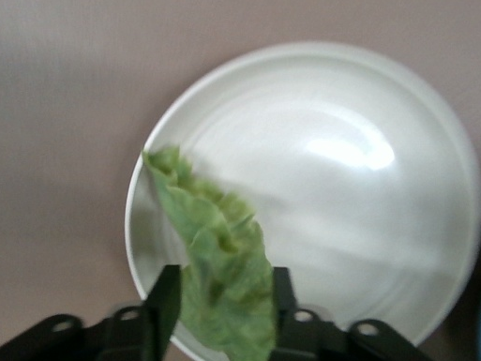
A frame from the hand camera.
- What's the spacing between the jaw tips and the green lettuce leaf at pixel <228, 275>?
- Distance is 0.4in.
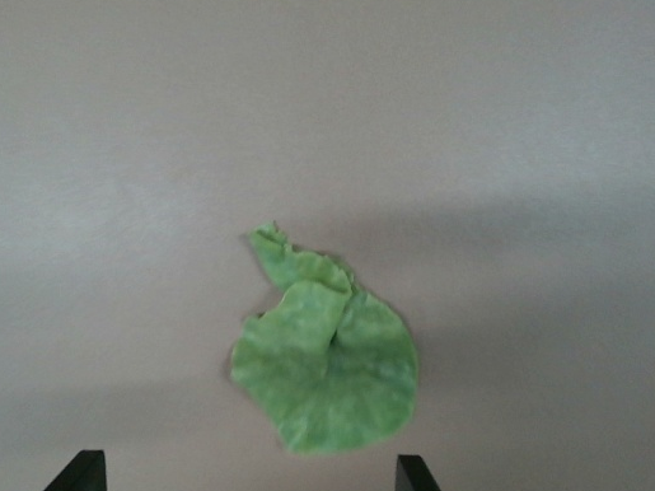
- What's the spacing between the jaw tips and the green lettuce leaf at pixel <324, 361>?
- Distance is 5.4in.
